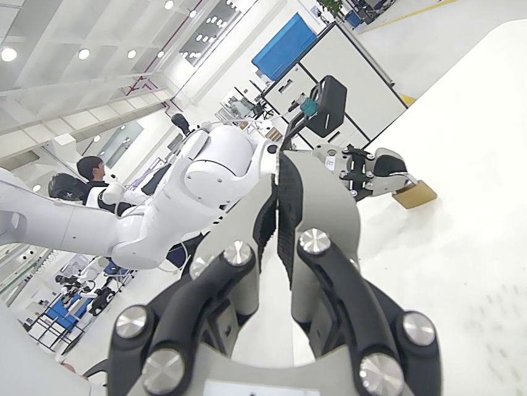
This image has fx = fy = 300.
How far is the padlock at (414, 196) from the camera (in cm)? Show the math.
True span ≈ 4.2 cm
Opposite edges: (400, 204), (431, 188)
Span in pixels = sqrt((431 - 400)^2 + (204 - 188)^2) = 35 px
Depth = focal length * true span / span in pixels = 300 * 4.2 / 35 = 36.0 cm
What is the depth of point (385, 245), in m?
0.385
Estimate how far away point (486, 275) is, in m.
0.253
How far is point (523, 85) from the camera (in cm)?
38.1
